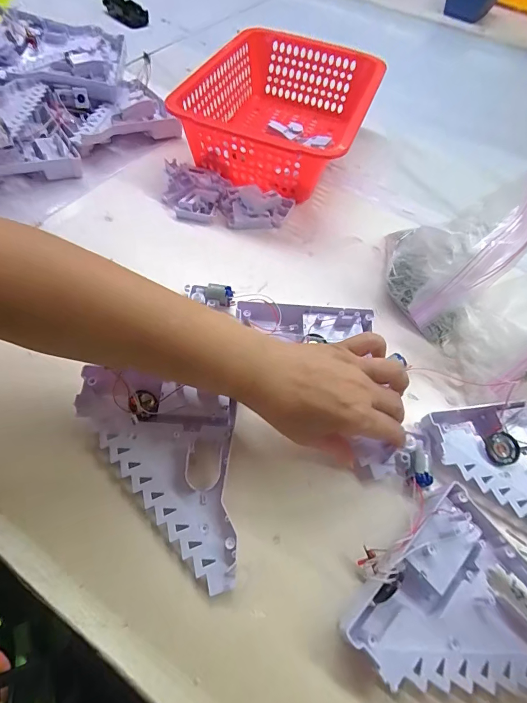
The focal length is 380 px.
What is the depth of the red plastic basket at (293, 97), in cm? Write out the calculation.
Endpoints: (188, 76), (349, 150)
Physical span ≈ 25.3 cm
Apparent span = sqrt((349 - 188)^2 + (150 - 76)^2) = 177 px
Depth = focal length * physical span / apparent span = 380 * 25.3 / 177 = 54.3 cm
